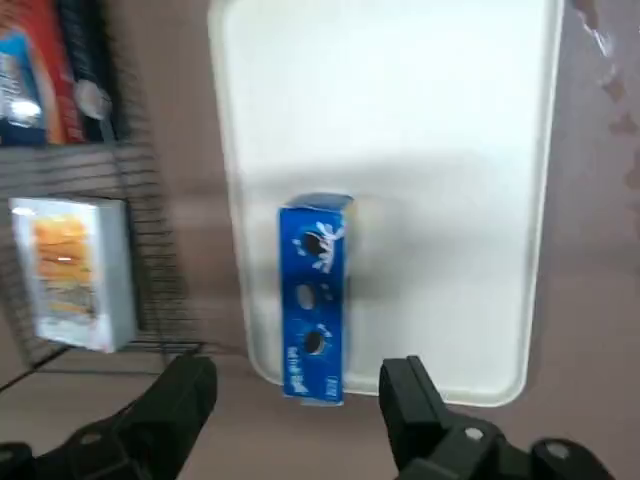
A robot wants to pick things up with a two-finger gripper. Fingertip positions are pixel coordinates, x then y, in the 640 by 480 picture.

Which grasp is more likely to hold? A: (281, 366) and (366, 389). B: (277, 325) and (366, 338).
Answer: B

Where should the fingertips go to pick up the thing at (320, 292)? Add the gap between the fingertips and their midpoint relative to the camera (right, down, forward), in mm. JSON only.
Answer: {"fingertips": [[277, 288], [366, 294]], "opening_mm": 83, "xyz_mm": [-2, 42, 348]}

